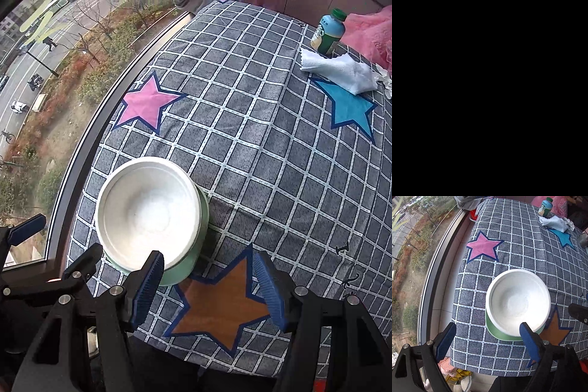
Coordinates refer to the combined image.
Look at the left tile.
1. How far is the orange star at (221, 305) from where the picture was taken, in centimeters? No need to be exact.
That's 24 centimeters.
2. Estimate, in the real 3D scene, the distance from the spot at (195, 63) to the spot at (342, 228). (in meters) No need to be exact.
It comes to 0.38 meters.
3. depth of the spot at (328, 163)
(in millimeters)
231 millimeters from the camera.
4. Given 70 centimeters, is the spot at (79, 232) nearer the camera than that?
Yes.
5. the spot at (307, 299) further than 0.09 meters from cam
No.
